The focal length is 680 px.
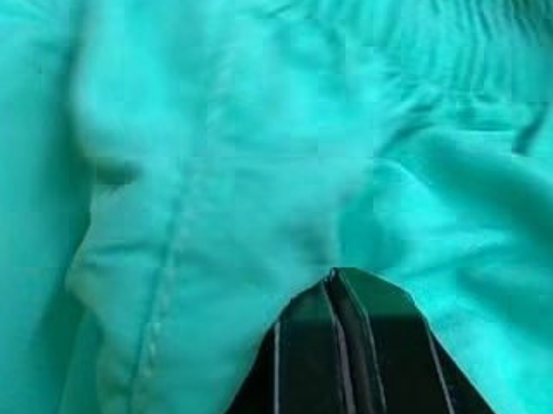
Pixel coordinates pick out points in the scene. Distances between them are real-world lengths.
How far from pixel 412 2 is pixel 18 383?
85mm

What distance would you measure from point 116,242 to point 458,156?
0.06 meters

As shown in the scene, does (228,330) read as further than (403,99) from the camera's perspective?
No

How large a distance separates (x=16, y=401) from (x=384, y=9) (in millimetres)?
81

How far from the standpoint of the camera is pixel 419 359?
0.217ft

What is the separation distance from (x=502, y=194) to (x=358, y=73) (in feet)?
0.10

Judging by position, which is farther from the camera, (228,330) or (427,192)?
(427,192)

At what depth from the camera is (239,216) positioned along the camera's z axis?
0.250 ft

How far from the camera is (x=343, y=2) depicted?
0.11 metres

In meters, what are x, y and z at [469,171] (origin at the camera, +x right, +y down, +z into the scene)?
(0.030, -0.005, 0.104)

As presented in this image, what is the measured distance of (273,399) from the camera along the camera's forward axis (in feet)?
0.21

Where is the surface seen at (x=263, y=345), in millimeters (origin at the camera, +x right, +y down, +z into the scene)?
(-1, 14, 66)

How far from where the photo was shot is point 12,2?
0.11m

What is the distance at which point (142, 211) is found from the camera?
0.08 metres

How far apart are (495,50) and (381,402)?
76 millimetres

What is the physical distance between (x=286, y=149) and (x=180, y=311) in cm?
2.8

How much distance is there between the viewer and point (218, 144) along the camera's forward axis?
0.08 meters

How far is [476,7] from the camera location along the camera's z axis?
0.12 m

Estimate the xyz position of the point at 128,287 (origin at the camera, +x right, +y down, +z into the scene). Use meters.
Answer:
(-0.016, 0.009, 0.072)

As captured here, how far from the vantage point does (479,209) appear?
103mm

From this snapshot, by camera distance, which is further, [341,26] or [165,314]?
[341,26]
